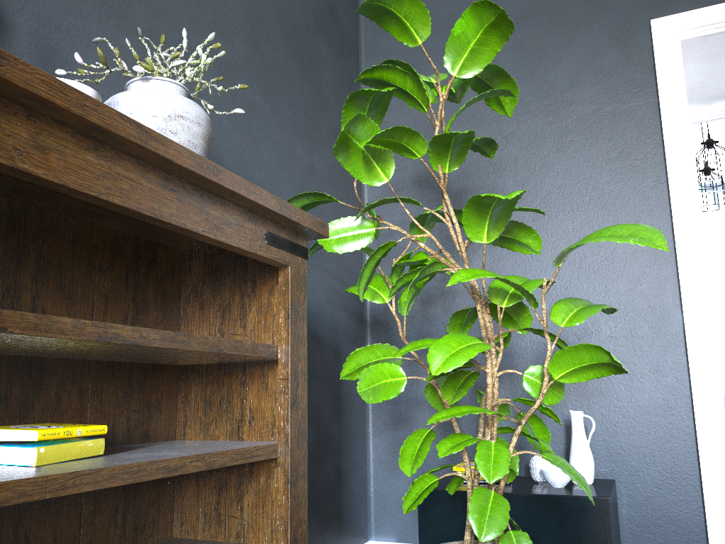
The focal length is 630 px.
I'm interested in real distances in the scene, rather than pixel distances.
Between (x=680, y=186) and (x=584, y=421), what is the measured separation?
3.35 feet

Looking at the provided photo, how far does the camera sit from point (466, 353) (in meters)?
1.50

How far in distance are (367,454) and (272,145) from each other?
1.46m

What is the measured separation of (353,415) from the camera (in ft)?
9.19

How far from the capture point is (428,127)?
10.0 feet

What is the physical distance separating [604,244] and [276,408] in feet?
5.60

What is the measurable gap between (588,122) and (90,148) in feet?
7.58

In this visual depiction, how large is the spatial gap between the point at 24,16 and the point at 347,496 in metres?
2.09

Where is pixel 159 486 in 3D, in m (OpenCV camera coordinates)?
(-0.52, 0.52, 1.60)

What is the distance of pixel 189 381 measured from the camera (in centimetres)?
168

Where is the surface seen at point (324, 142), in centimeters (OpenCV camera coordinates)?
(-17, -62, 278)

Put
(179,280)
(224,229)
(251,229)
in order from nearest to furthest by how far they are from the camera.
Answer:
1. (224,229)
2. (251,229)
3. (179,280)

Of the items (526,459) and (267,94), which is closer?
(267,94)

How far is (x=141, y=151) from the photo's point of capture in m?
1.06

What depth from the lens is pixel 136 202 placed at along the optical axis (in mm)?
1076

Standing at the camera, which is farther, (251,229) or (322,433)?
(322,433)

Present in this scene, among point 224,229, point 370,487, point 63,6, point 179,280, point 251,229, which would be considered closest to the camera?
point 224,229

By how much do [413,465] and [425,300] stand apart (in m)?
1.15

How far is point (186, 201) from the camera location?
120 cm

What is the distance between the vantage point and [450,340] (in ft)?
5.11

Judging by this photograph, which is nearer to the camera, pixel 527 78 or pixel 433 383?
pixel 433 383

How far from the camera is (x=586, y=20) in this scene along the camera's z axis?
2.83 meters

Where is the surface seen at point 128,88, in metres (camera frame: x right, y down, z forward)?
(-0.51, -0.42, 1.37)
